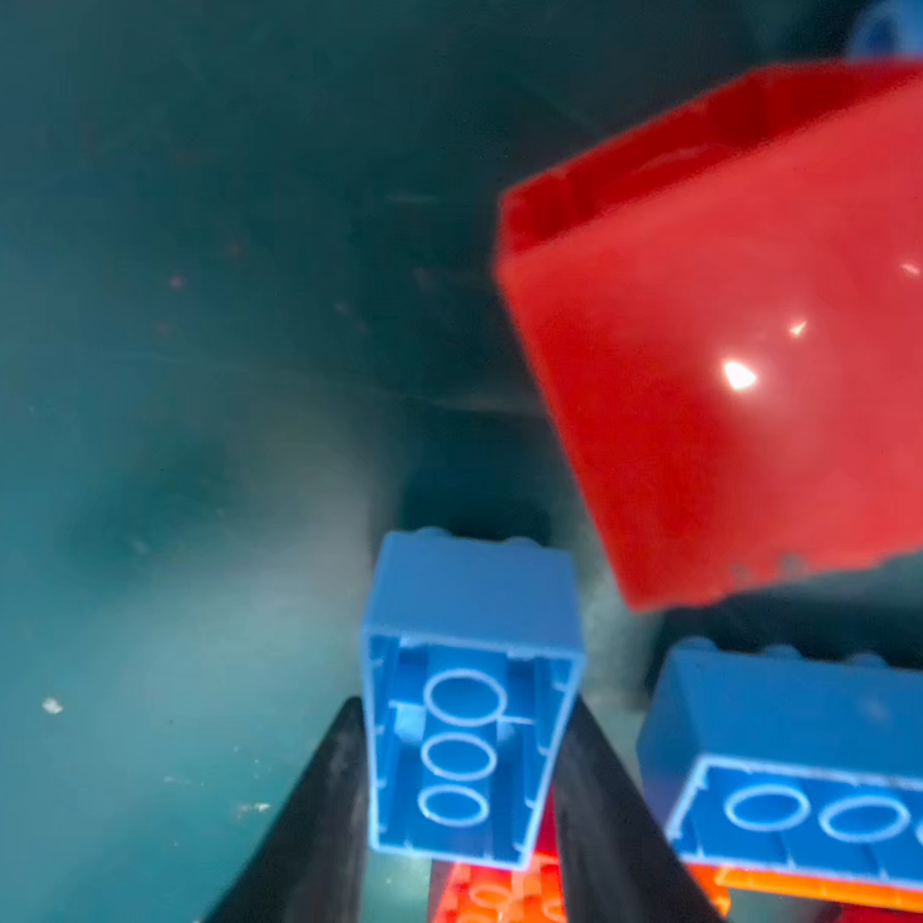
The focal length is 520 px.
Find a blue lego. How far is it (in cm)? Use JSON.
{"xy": [470, 632], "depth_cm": 6.9}
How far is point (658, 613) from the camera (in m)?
0.100
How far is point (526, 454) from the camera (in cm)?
8.6
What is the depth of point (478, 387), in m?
0.081
